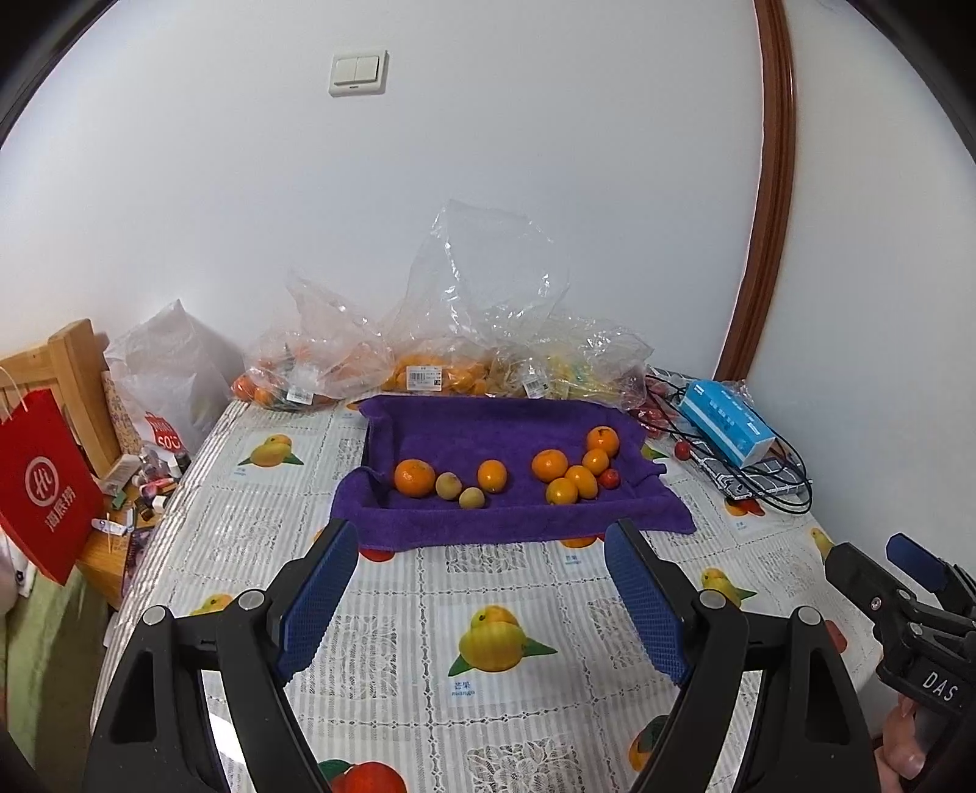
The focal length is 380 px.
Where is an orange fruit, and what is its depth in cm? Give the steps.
Pixel: (415, 477)
Edges: (393, 478), (435, 478)
Size in the image = 435 − 393 = 42 px
True size ≈ 4.3 cm
Distance from the camera = focal length × true size / size in the image = 380 × 4.3 / 42 = 38.9 cm
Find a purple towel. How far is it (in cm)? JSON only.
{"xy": [455, 433], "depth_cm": 49.2}
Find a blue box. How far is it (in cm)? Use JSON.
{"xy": [709, 405], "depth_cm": 51.0}
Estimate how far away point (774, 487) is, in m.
0.434
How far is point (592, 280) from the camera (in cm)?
61.6
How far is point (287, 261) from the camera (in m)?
0.531
